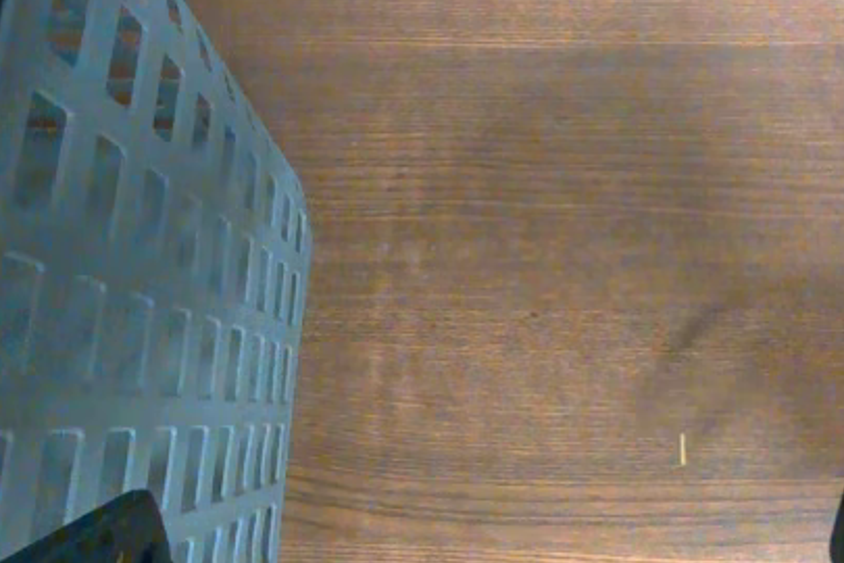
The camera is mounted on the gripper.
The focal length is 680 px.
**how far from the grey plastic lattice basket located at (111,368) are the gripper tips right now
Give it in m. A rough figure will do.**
~0.13m

